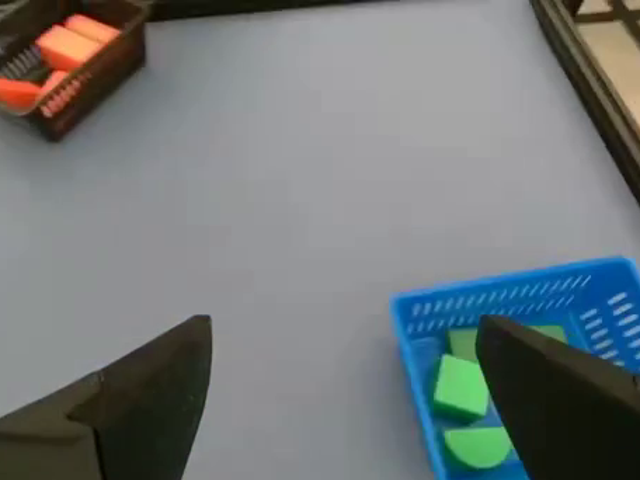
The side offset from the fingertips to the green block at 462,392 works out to 8 cm to the right.
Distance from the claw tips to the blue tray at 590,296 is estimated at 25 cm.
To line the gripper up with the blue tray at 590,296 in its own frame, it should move 17 cm to the right and 7 cm down.
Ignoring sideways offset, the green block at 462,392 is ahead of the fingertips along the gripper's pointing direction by 11 cm.
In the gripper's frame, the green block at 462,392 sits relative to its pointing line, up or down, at 11 cm down.
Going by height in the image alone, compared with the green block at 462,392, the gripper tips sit higher.
